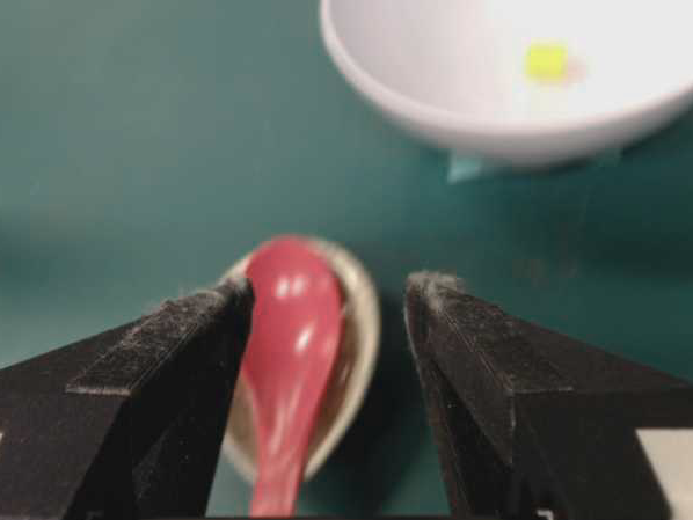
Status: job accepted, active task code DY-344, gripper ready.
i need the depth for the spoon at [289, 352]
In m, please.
0.251 metres.
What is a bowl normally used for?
Holding food or liquids
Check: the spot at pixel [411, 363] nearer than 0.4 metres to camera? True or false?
True.
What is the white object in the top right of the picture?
A bowl
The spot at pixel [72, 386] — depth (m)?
0.094 metres.
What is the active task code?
The active task code is DY-344.
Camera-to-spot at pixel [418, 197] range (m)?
0.314 metres.
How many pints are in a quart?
Two pints
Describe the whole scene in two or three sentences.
A red spoon-shaped object lies over a small tan rounded item on a dark green surface, between two black gripper fingers. A white bowl with a small yellow item in it is partly visible at the top right. The picture is somewhat blurry.
